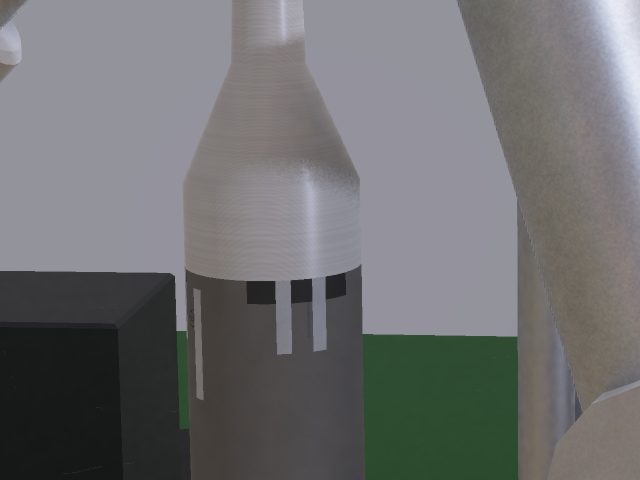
[request] Work out whether pixel 170,351 or pixel 367,395 is the more distant one.
(a) pixel 367,395 (b) pixel 170,351
[reply] a
[request] Measure the straight-line distance from pixel 367,395 to pixel 134,332.
(a) 2.9 metres (b) 1.9 metres
[reply] a
[request] Work out how far pixel 241,457 is from the camera's viewpoint.
(a) 0.5 metres (b) 1.0 metres
[reply] b
[request] Estimate depth: pixel 64,399.
(a) 2.1 metres (b) 4.4 metres (c) 1.0 metres (d) 9.5 metres
[reply] a
[request] Guess how far pixel 394,453 is from the lens.
(a) 0.8 metres (b) 1.4 metres (c) 4.5 metres (d) 2.5 metres
[reply] c
[request] What depth would a depth sensor at the camera report for pixel 317,477?
(a) 1.8 metres (b) 1.0 metres
[reply] b
